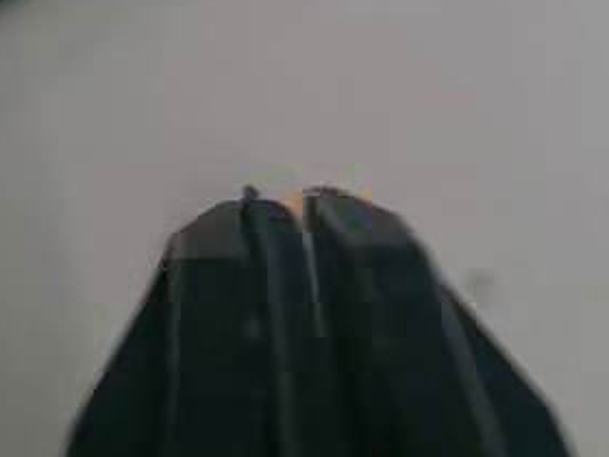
what's the real distance the spot at pixel column 266, row 305 to the spot at pixel column 129, row 344
Use millimeters. Just the number. 12
Need depth of the spot at pixel column 359, row 429 from the camera. Use millimeters. Just the number. 64
what is distance of the spot at pixel column 340, row 449 to the camera
Use millimeters. Just the number. 64
What's the distance to the spot at pixel column 266, row 305 from the camera position in millimeters? Just the number. 71
So how far away from us is the spot at pixel column 396, row 368 in this picture in millimeters? Just the number. 65
Q: distance between the spot at pixel column 396, row 368 and the spot at pixel column 340, row 449 in millimeters? Just the number. 7
